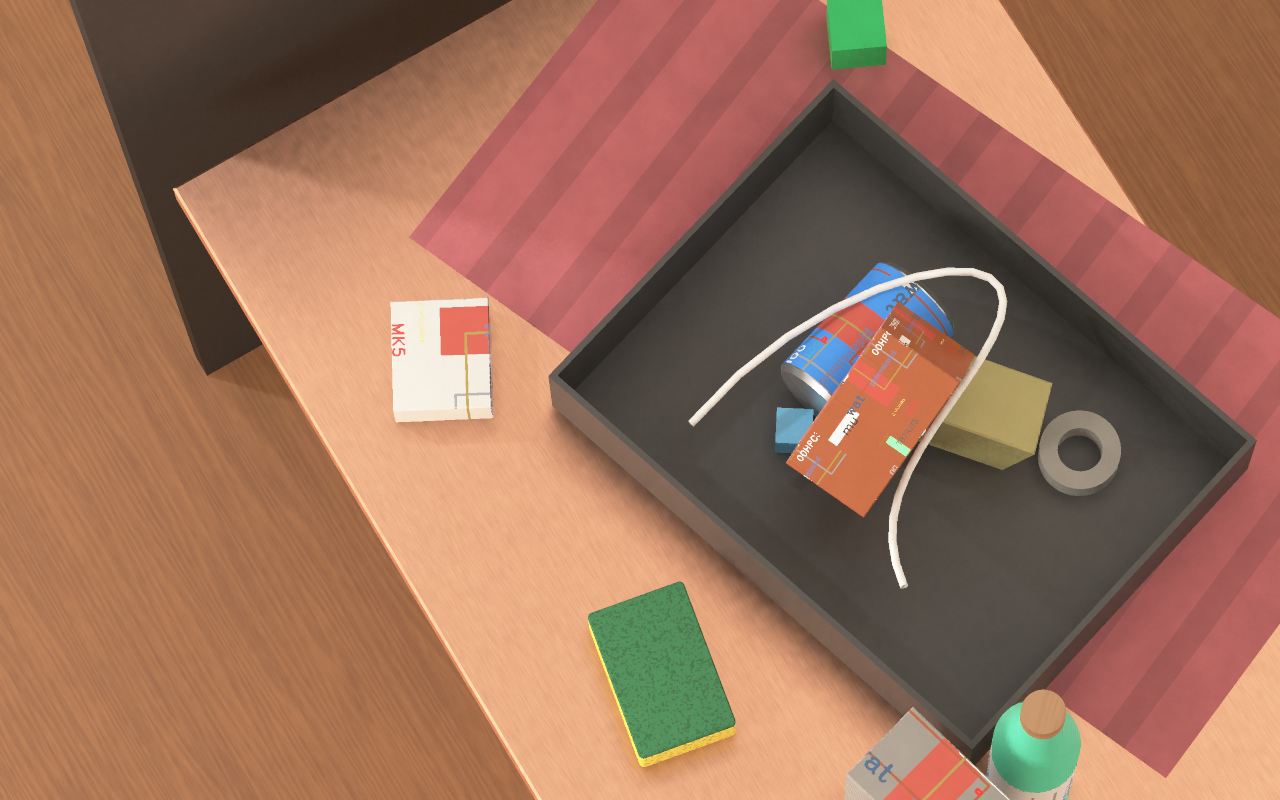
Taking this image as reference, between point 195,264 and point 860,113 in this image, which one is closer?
point 860,113

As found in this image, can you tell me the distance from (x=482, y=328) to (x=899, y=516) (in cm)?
32.7

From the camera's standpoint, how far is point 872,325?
377.4 cm

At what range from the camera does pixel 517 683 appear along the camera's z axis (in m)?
3.787

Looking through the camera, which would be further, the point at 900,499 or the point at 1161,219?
the point at 1161,219

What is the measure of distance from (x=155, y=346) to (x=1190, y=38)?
92.7 centimetres

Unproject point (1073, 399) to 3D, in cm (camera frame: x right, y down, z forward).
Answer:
(31.1, 0.0, 383.2)

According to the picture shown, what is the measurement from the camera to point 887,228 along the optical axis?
12.702 ft

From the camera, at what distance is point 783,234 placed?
3.872 meters

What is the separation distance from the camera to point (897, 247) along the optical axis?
12.688 feet

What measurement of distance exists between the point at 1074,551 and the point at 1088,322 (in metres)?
0.164

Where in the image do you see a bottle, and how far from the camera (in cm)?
(1035, 749), 357.7 cm

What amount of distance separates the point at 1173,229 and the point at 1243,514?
2.555 feet

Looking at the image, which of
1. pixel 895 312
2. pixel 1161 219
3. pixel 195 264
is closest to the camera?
pixel 895 312

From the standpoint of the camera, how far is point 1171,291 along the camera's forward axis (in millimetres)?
3857

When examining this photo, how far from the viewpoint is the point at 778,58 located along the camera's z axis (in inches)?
154.07

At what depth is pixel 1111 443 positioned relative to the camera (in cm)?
380.3

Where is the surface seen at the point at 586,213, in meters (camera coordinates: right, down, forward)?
(-0.039, -0.136, 3.883)
